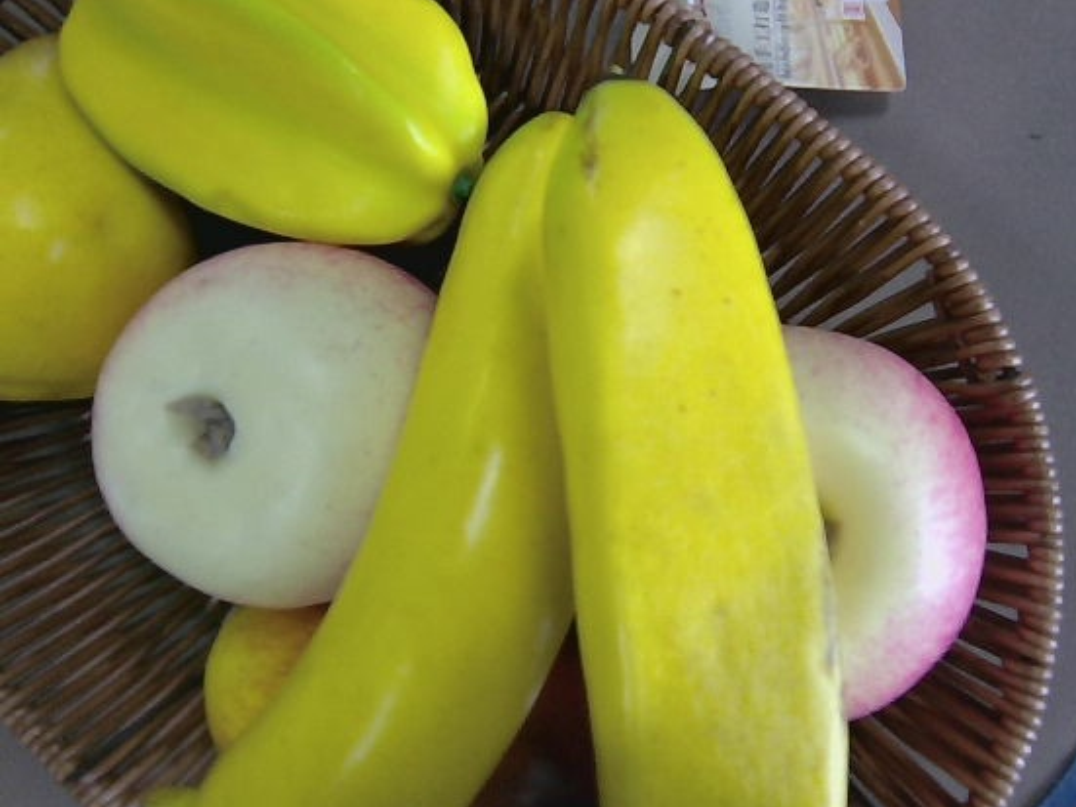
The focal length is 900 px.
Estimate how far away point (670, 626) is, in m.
0.11
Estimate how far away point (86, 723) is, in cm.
21.6
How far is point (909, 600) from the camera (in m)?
0.16
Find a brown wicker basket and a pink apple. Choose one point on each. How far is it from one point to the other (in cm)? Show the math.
Brown wicker basket: pixel (106, 637), depth ≈ 23.1 cm
Pink apple: pixel (895, 469), depth ≈ 15.9 cm
Gap across the image ≈ 18.8 cm
Depth gap = 23.1 - 15.9 = 7.2 cm
Distance = √(gap across the image² + depth gap²) = √(18.8² + 7.2²) = 20.1 cm
